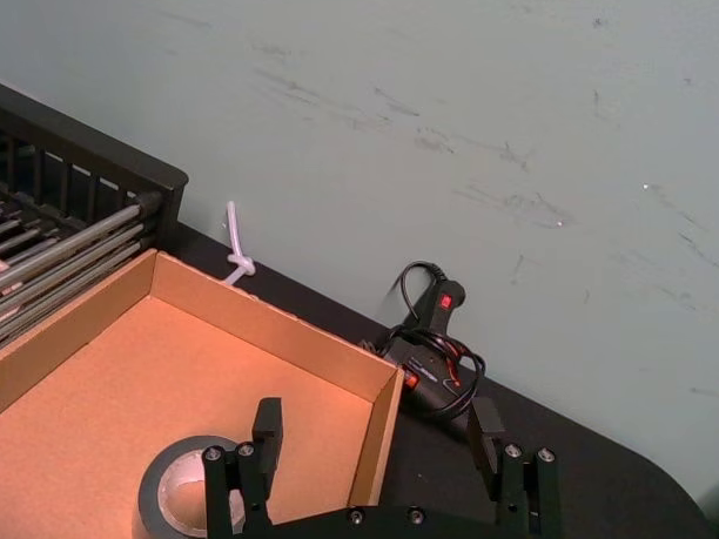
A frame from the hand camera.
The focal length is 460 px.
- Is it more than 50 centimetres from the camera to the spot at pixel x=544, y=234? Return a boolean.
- false
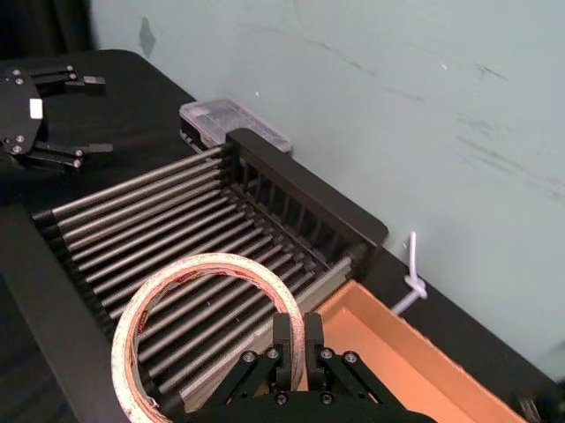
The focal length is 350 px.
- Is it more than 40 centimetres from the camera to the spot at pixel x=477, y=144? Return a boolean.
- false
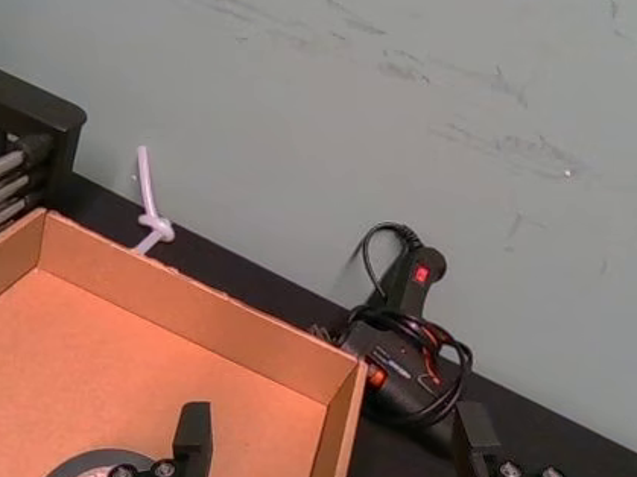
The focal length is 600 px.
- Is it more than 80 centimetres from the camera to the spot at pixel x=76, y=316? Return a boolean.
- false
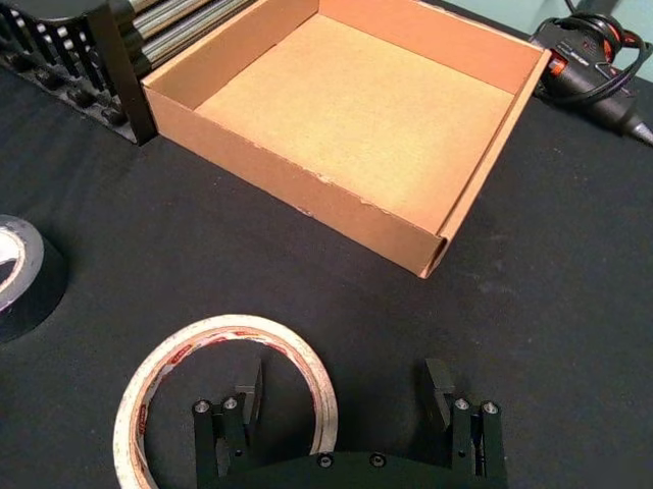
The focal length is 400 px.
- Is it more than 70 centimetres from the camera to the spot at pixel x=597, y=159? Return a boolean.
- false
